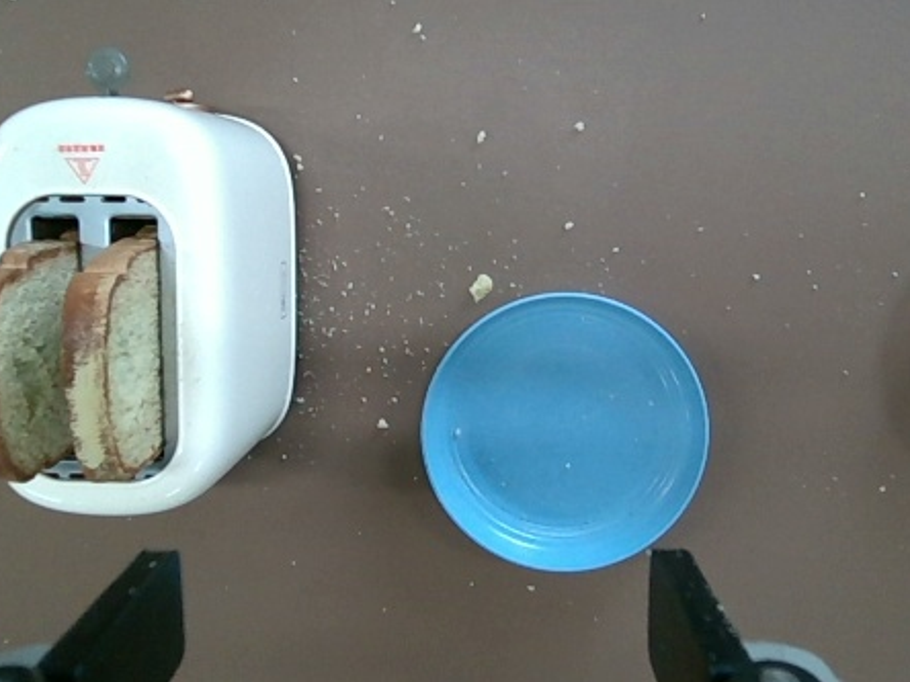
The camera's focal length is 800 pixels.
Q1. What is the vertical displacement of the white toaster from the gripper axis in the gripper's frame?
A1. 9.2 centimetres up.

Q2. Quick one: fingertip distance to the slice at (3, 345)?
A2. 26.8 centimetres.

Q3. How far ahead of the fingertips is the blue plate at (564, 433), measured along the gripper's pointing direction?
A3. 39.3 centimetres.

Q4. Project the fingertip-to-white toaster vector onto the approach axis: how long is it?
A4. 24.3 centimetres.

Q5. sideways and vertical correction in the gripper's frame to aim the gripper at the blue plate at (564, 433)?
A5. 7.8 centimetres right, 9.1 centimetres down.

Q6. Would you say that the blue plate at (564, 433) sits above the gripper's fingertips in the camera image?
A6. Yes.

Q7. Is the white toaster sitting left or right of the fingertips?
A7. Left.

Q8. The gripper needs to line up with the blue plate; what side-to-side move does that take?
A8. 7.8 centimetres right.

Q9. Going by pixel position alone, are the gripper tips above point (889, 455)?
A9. No.

